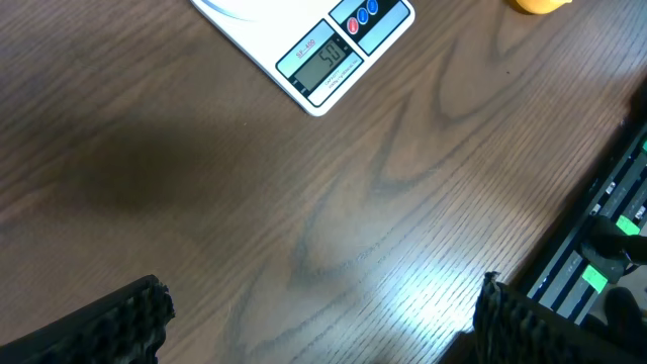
[request] How far back from the lens is the surface at (x=14, y=262)? Measure in cm.
[reply] 27.1
[request] How far does the surface at (x=291, y=278) lie from the point of view of this shot? Measure in cm.
[reply] 29.8
[request] Please report the distance between the lens and the surface at (x=220, y=320). Measure in cm.
[reply] 28.7
[request] the surface at (x=214, y=141) further than 10 cm from cam
[reply] yes
